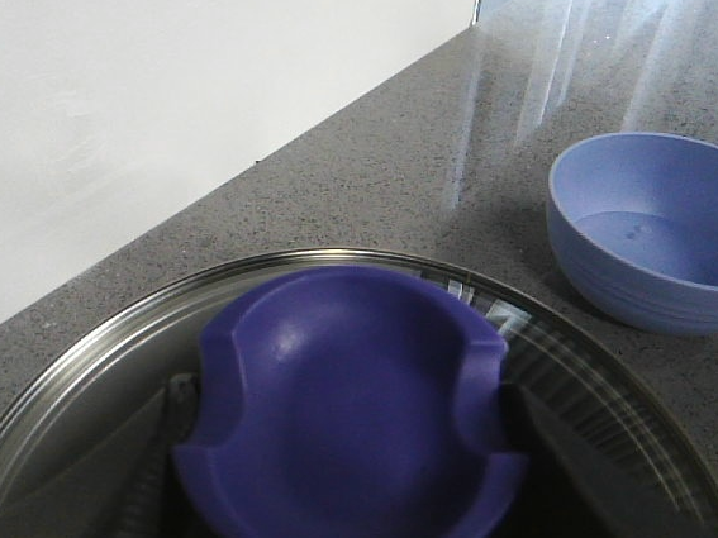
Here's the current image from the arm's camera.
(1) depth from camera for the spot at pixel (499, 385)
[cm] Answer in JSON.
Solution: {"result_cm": 11.1}
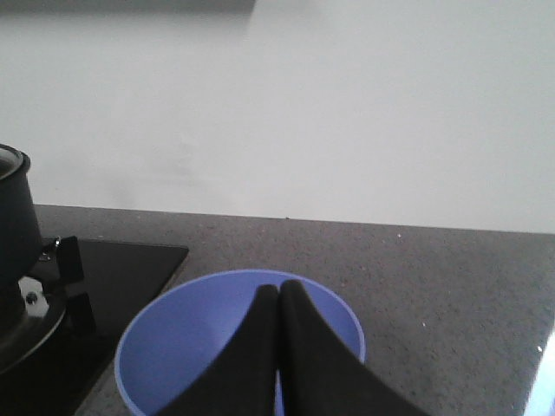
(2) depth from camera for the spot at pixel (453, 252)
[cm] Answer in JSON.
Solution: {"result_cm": 49.3}
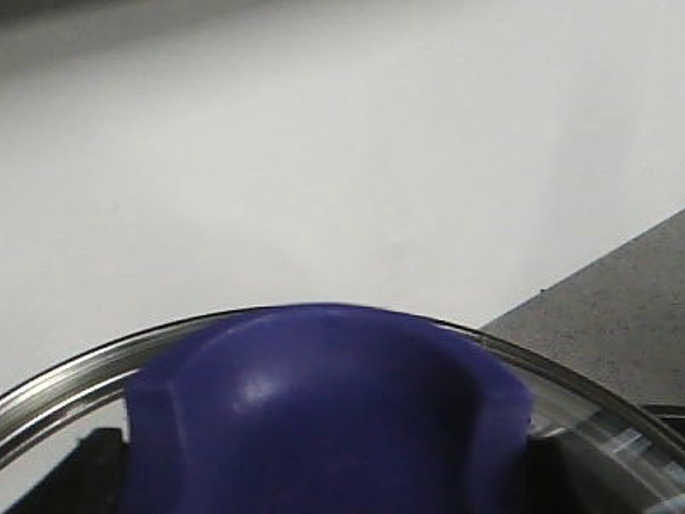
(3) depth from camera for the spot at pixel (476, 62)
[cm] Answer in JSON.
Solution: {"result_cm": 48.3}
